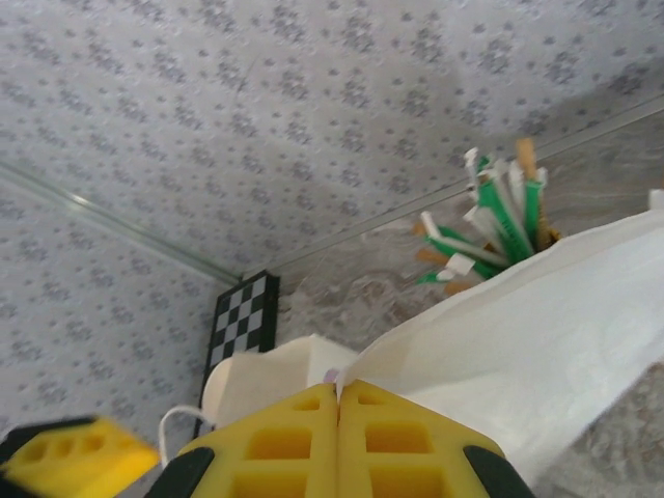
The nearer to the camera, of pixel x=434, y=184 and pixel x=560, y=60, is pixel x=560, y=60.
The nearer to the camera, of pixel x=276, y=229 and pixel x=350, y=151, is pixel x=350, y=151.
The nearer to the camera, of pixel x=370, y=334 and pixel x=246, y=338, is pixel x=370, y=334.
